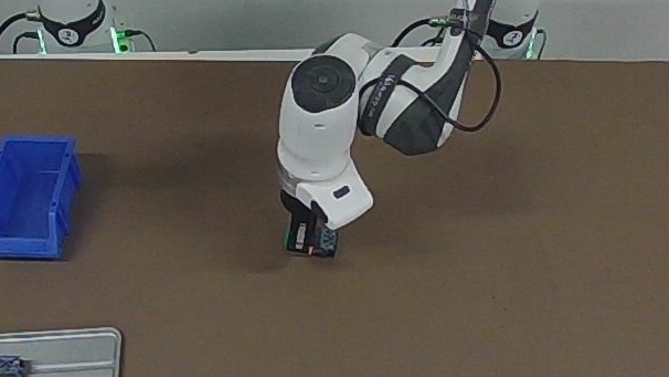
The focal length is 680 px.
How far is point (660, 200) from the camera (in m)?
1.077
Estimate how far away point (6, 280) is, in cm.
97.4
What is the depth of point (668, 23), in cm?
203.0
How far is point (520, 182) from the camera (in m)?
1.087
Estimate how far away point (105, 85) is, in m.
1.205
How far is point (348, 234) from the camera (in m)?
1.030
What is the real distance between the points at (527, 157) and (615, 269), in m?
0.224
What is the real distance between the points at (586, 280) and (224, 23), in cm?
130.2
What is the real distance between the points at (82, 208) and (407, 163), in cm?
52.3
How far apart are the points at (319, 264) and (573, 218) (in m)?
0.403
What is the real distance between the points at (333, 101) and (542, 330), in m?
0.480
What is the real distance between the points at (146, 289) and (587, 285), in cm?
63.5
